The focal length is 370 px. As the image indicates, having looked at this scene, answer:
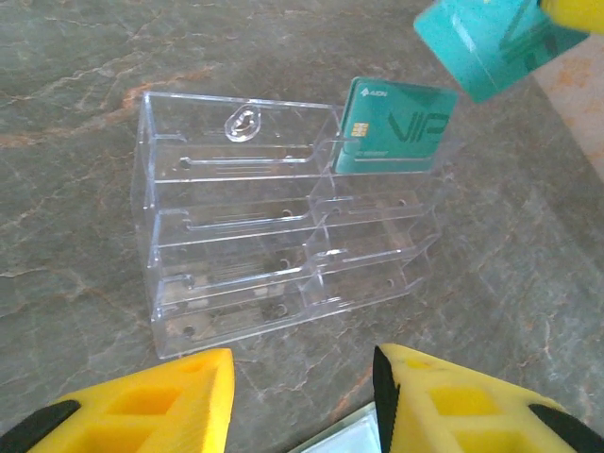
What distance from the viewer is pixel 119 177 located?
24.0 centimetres

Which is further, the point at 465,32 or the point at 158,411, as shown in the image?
the point at 465,32

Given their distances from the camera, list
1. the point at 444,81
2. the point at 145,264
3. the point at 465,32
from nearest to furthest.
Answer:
1. the point at 465,32
2. the point at 145,264
3. the point at 444,81

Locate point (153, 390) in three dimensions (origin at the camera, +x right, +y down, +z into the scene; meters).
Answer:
(-0.028, 0.032, 0.072)

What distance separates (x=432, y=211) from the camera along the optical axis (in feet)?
1.181

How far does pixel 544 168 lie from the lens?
49.8 cm

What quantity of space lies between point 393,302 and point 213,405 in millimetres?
235

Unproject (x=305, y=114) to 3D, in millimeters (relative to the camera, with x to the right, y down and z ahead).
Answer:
(7, -104, 341)

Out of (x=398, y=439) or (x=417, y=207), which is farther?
(x=417, y=207)

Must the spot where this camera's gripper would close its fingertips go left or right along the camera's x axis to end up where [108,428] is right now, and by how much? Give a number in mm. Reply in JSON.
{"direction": "left", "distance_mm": 32}

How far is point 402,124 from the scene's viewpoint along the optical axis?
232 millimetres

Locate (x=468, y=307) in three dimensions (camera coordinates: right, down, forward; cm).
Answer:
(15.2, 7.1, 32.7)

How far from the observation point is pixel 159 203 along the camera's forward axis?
244 mm

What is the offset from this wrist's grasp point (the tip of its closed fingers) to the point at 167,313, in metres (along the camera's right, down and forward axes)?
(-0.078, 0.016, 0.124)

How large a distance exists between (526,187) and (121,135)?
0.453 metres

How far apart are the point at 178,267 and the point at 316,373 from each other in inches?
4.42

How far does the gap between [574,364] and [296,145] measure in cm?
33.9

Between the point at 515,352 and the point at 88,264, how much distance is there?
0.348 m

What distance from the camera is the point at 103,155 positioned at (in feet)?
0.792

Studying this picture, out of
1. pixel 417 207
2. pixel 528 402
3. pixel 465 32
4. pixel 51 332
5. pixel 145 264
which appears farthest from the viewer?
pixel 417 207

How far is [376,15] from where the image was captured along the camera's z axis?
475mm

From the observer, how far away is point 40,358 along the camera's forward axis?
0.184 metres

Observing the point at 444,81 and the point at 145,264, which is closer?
the point at 145,264

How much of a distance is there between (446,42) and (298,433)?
222 mm

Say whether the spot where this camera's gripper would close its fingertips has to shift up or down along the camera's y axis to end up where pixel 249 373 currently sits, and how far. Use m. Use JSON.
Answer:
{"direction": "down", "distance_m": 0.054}

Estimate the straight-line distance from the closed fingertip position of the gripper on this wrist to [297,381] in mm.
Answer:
155

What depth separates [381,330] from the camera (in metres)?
0.278
